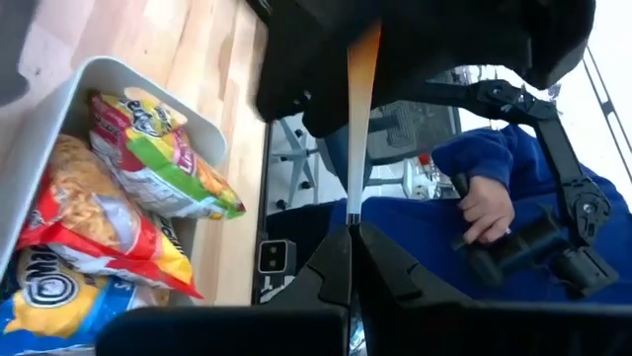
The estimated depth of the bin @ (109, 73) from the camera is nine inches.
The surface at (281, 126) has a depth from the camera of eighty-four inches.
The camera is separated from the surface at (256, 126) by twenty inches.
A string stretched from the bin @ (109, 73) to the surface at (606, 41) would measure one hundred seventy-two inches.
When the surface at (139, 91) and the surface at (606, 41) are compared by distance to the camera, the closer is the surface at (139, 91).
The Euclidean distance from the surface at (256, 126) to the surface at (281, 126) measures sixty-five inches.
